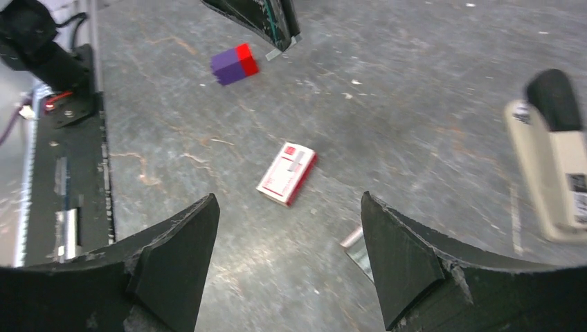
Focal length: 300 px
Input: how far till the fingertips are even with the stapler
Reply in plain English.
Output: Approximately 11.9 cm.
Input: Is the stapler found on the right side of the jaws from the camera's view? Answer yes or no.
Output: yes
